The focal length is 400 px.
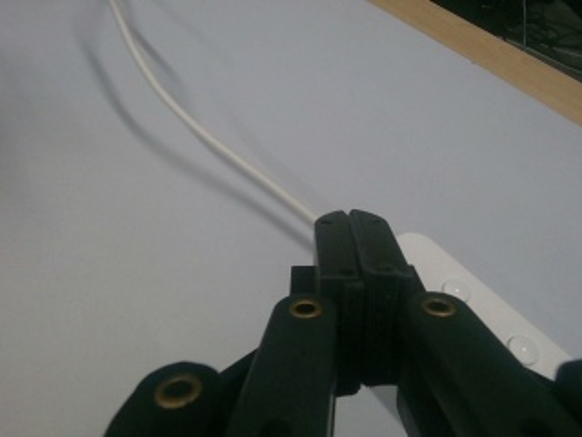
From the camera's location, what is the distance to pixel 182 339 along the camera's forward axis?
22.7 cm

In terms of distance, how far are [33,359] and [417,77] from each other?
37.1cm

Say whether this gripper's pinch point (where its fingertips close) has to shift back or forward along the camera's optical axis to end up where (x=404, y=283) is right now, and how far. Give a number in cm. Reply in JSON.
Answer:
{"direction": "back", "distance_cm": 3.5}

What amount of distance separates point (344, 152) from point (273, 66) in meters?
0.13

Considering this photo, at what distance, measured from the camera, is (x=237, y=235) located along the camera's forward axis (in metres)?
0.27

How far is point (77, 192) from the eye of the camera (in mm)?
287

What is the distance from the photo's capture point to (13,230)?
0.27 metres

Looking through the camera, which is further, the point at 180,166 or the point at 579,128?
the point at 579,128

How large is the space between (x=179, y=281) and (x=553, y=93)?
1.269ft

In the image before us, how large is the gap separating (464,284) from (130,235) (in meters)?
0.21

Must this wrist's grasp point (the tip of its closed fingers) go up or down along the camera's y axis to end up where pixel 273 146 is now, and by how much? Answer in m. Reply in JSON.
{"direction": "up", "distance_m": 0.064}

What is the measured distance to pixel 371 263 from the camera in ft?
0.27

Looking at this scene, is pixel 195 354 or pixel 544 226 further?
pixel 544 226

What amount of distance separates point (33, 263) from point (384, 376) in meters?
0.25

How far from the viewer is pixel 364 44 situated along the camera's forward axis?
40.5 cm

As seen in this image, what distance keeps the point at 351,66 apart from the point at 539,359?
29.7 cm

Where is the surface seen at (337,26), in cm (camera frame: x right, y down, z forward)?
(5.0, -20.7, 42.4)

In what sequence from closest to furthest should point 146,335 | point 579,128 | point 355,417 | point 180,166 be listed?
point 355,417
point 146,335
point 180,166
point 579,128

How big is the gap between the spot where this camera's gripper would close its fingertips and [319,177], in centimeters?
19.0

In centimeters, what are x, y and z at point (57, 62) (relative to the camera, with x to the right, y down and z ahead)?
(-21.8, -14.6, 37.5)

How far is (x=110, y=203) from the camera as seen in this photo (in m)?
0.28

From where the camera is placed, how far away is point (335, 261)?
84mm

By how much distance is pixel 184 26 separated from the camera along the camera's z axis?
0.42 metres

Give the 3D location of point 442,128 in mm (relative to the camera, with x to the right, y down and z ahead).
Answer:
(130, -77, 332)

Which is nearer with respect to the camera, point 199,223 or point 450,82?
point 199,223

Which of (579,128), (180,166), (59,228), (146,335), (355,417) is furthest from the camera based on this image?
(579,128)

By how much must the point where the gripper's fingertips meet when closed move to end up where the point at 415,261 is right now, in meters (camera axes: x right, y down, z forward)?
(0.057, 0.018, 0.108)
